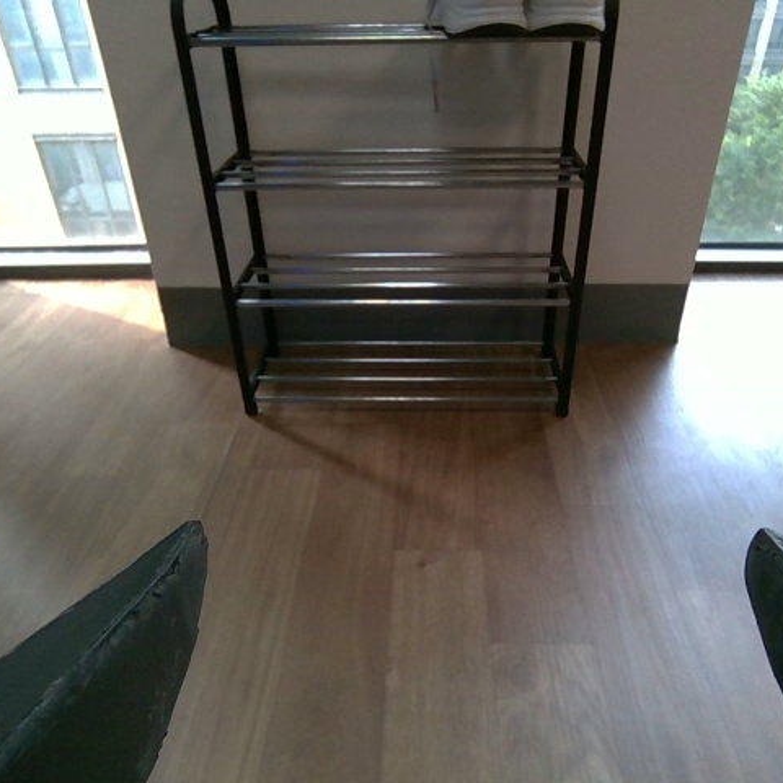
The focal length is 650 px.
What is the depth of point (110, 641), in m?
0.072
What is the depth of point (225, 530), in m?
0.808
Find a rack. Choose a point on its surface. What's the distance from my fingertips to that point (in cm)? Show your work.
Where the fingertips would meet: pixel (475, 545), depth ≈ 10.0 cm
Rack: pixel (296, 371), depth ≈ 115.3 cm
Ahead = object depth - fingertip depth = 115.3 - 10.0 = 105.3 cm
Right of the fingertips ≈ -23.6 cm
Down from the fingertips ≈ -7.3 cm
Distance = sqrt(ahead^2 + right^2 + down^2) = sqrt(105.3^2 + (-23.6)^2 + (-7.3)^2) = 108.2 cm
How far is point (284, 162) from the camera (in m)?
1.055
